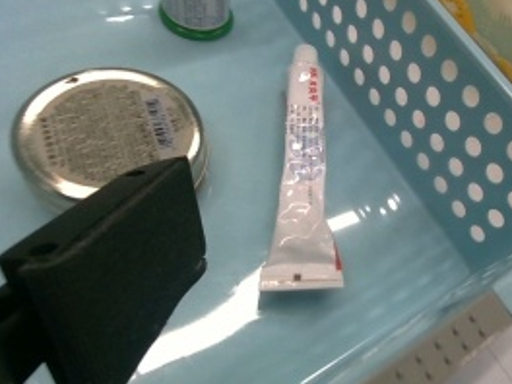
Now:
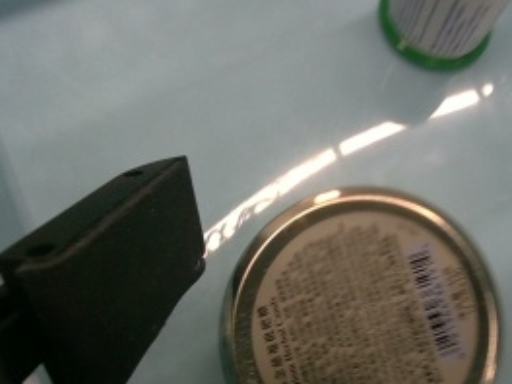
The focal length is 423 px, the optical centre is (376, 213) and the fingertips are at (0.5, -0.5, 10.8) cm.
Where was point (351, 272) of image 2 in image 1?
[107, 106]
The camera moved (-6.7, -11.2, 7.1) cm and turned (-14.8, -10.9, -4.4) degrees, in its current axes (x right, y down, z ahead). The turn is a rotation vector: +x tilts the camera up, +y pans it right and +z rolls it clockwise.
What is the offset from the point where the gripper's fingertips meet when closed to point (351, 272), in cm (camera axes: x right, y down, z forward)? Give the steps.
In image 1: (107, 106)
Lens distortion: small
With the camera's turn undone = (107, 106) rotated by (14.8, 10.9, 4.4) degrees = (200, -22)
Shift in y = -22 - 272 = -294 px
Pixels from centre = -22 - 213 = -235 px
Depth = (focal length × move down - pixels from centre × move ahead) / shift = (423 × (-11.2) - (-235) × 7.1) / (-294) = (-4737.6 - (-1668.5)) / (-294) = -3069.1 / (-294) = 10.4 cm
Right of the camera = (x - centre x) × depth / focal length = (351 - 376) × 10.4 / 423 = -0.6 cm
Down from the camera = (y - centre y) × depth / focal length = (272 - 213) × 10.4 / 423 = 1.5 cm
Offset = (right, down, depth) - fingertips = (-0.6, 1.5, 10.4) - (0.5, -0.5, 10.8) = (-1.1, 2.0, -0.4) cm
Is that point where the fingertips would close? maybe
